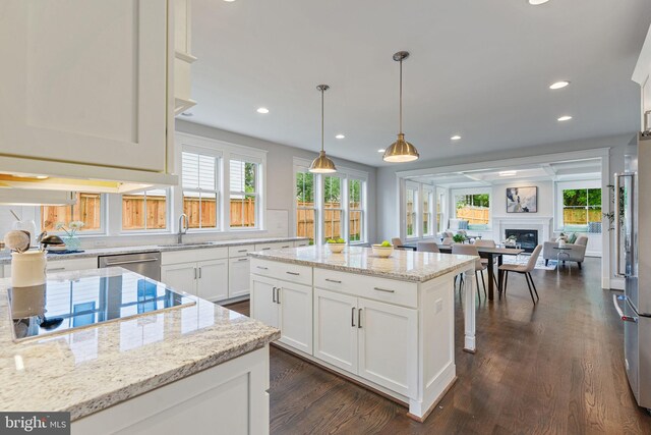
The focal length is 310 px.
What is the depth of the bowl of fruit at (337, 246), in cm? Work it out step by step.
Edge pixels: (326, 243), (345, 243)
Real size: about 19.1 cm
Size in pixels = 345 - 326 = 19 px
Distance = focal length * real size / size in pixels = 310 * 19.1 / 19 = 311.6 cm
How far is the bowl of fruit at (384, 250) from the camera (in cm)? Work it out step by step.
Edge pixels: (371, 248), (393, 248)
Real size: about 19.1 cm
Size in pixels = 393 - 371 = 22 px
Distance = focal length * real size / size in pixels = 310 * 19.1 / 22 = 269.1 cm
